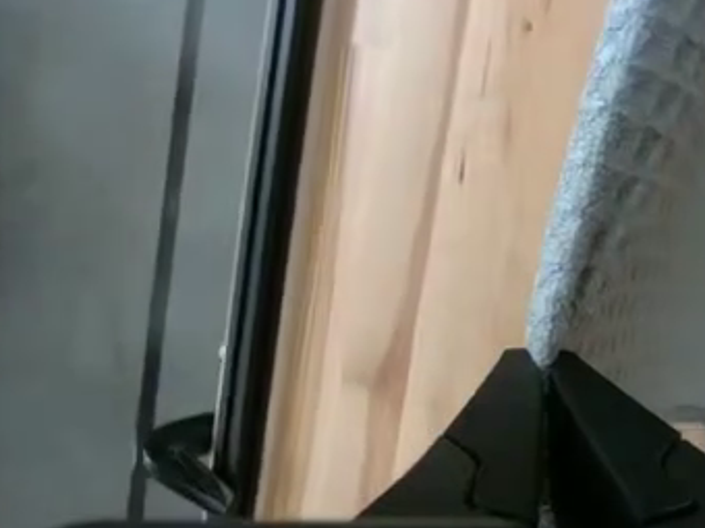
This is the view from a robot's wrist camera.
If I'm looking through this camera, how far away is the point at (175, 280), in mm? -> I'd say 1808 millimetres.
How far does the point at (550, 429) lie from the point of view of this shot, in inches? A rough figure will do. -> It's about 3 inches away.
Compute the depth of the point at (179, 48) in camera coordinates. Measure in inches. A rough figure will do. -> Around 71 inches.
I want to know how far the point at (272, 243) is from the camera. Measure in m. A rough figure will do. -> I'd estimate 0.41 metres.
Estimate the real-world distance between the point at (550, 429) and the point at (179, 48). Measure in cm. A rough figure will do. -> Roughly 187 centimetres.
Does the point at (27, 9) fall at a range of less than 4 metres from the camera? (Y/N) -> Y.
